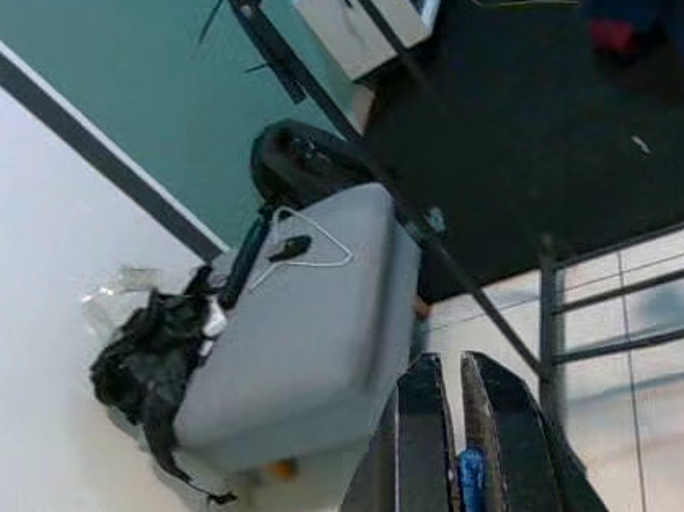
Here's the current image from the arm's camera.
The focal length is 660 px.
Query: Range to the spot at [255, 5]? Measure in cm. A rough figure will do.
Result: approximately 70 cm
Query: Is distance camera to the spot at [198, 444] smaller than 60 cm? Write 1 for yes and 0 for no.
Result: 0
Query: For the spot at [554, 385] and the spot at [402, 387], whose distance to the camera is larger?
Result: the spot at [554, 385]
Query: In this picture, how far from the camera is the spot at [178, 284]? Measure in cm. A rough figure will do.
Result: approximately 139 cm
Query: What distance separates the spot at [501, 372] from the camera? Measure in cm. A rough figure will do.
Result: approximately 10 cm
